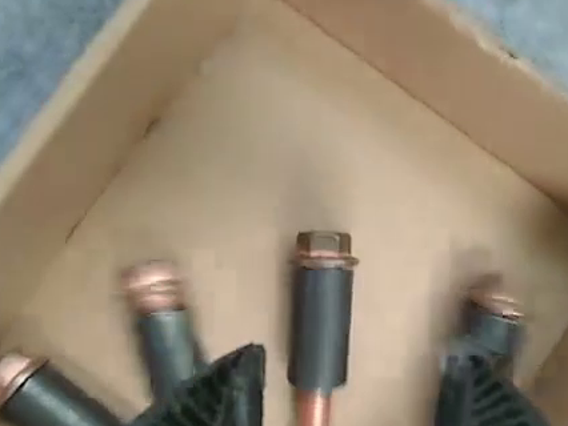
Could you estimate how far the point at (218, 85) is from the camera (centimetres)? Round it. 19 centimeters.
Checking: how far is the point at (88, 421) from my camera right now (centimetres)? Round it. 17 centimeters.
Which one is closer up, the point at (232, 312) or the point at (459, 59)? The point at (459, 59).
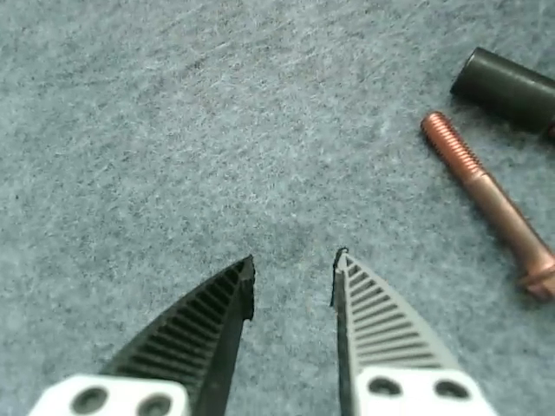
Could you estimate how far the point at (76, 103) is from the camera (centimetres)? Round it. 19 centimeters.
Checking: how far is the point at (117, 222) from my camera right now (centimetres)? Round it. 18 centimeters.
Which one is closer up, the point at (529, 342) or the point at (394, 96)? The point at (529, 342).
